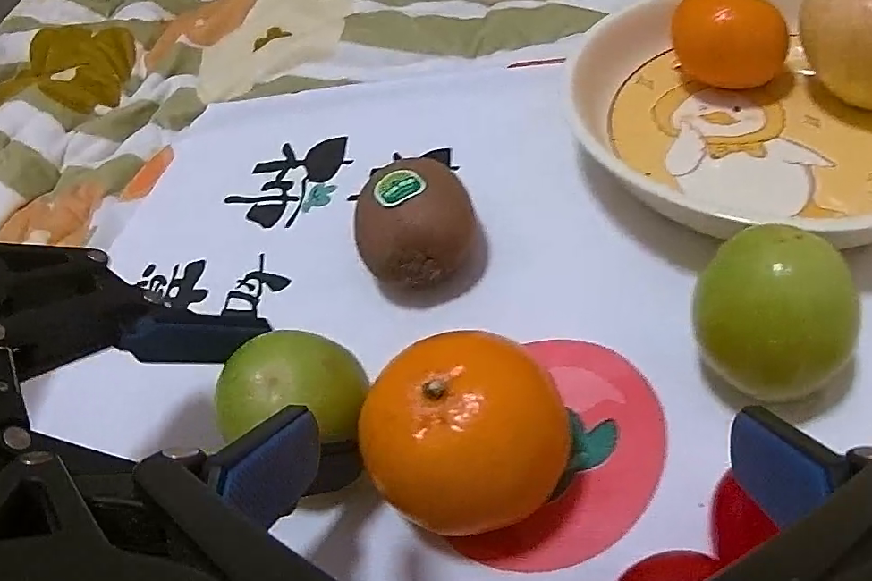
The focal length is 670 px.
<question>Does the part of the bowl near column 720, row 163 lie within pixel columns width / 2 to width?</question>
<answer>yes</answer>
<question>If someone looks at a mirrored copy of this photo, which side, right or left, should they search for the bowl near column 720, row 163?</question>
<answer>left</answer>
